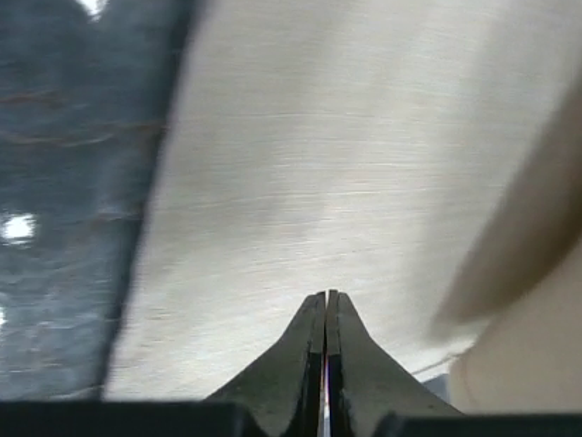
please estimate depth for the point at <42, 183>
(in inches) 4.7 inches
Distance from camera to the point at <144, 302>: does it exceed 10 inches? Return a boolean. false
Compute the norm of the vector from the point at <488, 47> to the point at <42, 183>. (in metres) 0.132 metres
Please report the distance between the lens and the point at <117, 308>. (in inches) 5.9 inches
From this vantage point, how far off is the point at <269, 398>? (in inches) 3.2 inches
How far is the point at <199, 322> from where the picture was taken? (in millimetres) 170 millimetres
